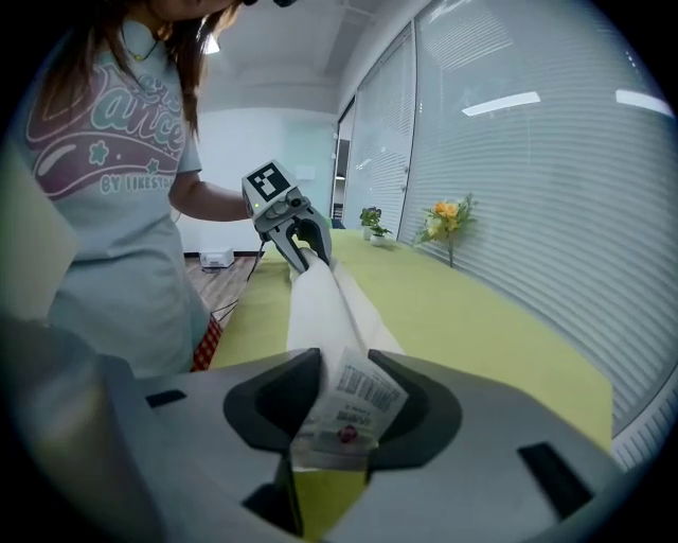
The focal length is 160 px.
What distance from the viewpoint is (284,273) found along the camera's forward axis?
1.080 ft

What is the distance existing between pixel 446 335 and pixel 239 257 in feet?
9.884

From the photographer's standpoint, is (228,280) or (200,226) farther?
(200,226)

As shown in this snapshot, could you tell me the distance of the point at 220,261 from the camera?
6.554 ft

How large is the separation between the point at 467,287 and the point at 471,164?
16.57 inches

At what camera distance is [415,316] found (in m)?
0.235

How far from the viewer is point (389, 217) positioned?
0.893 metres

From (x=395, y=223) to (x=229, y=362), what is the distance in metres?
0.889

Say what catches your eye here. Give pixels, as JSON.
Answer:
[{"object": "printed label", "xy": [355, 403]}]

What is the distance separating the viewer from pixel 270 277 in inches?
11.99

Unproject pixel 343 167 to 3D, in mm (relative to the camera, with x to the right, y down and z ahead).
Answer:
(25, -1725, 2369)

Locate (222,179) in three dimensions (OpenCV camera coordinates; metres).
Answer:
(-1.898, -1.452, 1.979)

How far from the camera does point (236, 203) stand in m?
0.293

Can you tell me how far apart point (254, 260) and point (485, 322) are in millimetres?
2785

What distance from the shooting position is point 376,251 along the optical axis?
0.558 m

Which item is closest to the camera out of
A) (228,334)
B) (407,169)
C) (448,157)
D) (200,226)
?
(228,334)

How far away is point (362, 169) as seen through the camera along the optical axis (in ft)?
4.067

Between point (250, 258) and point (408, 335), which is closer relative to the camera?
point (408, 335)
